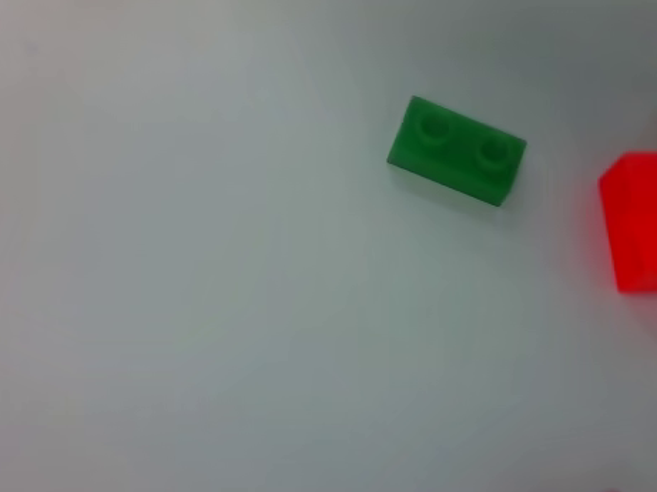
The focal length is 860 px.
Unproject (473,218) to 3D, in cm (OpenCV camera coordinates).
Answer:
(3.7, -0.7, 22.0)

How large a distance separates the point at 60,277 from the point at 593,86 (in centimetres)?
14.8

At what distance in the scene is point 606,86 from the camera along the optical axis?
237 millimetres

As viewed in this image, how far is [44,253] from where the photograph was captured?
0.675ft

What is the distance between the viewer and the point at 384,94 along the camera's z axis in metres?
0.23

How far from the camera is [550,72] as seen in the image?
237 mm

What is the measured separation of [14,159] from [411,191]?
0.10 m

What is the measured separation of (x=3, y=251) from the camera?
205 millimetres

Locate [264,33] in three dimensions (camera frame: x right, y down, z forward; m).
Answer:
(-0.017, -0.056, 0.231)

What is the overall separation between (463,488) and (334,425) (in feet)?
0.11

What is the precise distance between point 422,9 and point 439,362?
98mm

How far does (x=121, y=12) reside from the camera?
9.02 inches

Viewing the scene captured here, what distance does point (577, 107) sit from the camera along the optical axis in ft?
0.77

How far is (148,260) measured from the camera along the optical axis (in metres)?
0.21

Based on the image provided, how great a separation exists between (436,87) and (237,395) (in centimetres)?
9.7

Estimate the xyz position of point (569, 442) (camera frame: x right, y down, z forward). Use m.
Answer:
(0.057, 0.047, 0.202)

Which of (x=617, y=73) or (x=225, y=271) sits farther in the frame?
(x=617, y=73)

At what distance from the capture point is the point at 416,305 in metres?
0.21

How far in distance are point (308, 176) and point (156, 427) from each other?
0.235 feet

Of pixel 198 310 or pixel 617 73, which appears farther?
pixel 617 73
